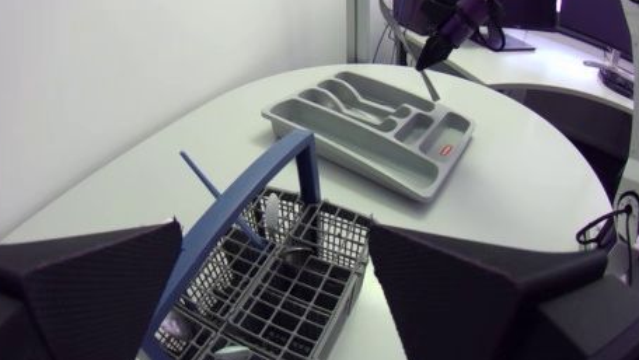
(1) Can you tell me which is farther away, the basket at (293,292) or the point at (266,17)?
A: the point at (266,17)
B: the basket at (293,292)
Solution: A
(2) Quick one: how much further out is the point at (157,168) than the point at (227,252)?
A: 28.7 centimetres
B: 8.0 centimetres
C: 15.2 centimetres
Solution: A
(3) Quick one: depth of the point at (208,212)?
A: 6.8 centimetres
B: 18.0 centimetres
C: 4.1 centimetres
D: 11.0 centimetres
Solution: B
